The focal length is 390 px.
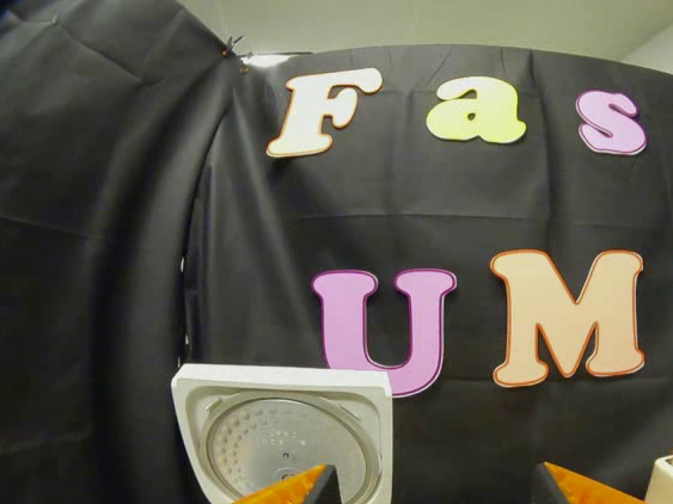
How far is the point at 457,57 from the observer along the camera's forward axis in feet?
3.12

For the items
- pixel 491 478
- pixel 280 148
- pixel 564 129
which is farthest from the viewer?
pixel 280 148

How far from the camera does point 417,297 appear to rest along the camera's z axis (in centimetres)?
78.7

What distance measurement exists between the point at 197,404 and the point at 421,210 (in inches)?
25.54

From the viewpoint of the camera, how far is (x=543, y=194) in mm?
757

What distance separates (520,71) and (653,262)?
69.5cm

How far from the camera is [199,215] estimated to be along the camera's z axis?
3.021 feet

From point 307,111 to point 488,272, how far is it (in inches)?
27.68

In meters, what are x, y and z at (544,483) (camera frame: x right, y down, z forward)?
(0.072, 0.098, 0.101)

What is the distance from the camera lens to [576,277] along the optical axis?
68.5cm

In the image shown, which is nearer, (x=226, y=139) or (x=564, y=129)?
(x=564, y=129)

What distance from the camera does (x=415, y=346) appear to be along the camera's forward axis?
2.502 ft

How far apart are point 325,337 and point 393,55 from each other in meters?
0.93

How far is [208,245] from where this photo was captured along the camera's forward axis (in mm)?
891

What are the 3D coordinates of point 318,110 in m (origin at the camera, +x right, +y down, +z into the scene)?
(-0.072, -0.448, 1.012)

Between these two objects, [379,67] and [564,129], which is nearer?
[564,129]

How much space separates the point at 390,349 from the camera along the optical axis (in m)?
0.78

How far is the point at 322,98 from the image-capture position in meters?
1.02

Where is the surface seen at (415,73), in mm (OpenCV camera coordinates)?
(185, -584, 969)

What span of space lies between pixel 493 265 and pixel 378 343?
31.0cm

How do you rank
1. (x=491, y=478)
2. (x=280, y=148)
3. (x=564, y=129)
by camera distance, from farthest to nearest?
(x=280, y=148)
(x=564, y=129)
(x=491, y=478)

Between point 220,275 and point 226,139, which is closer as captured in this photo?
point 220,275

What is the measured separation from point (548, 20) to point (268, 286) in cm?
227.0
